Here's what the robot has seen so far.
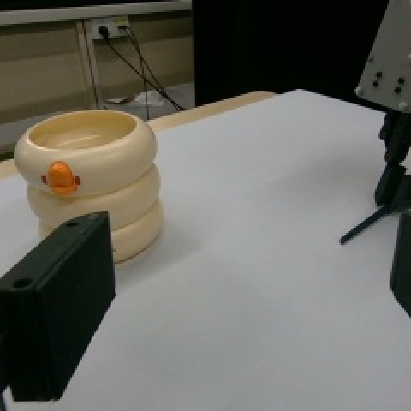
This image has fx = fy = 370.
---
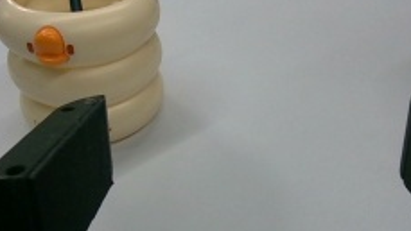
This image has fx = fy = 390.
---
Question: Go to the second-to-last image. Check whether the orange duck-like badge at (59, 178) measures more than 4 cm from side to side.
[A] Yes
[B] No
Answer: B

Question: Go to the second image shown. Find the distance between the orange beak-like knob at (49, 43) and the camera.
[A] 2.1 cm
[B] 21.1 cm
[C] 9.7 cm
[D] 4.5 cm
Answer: B

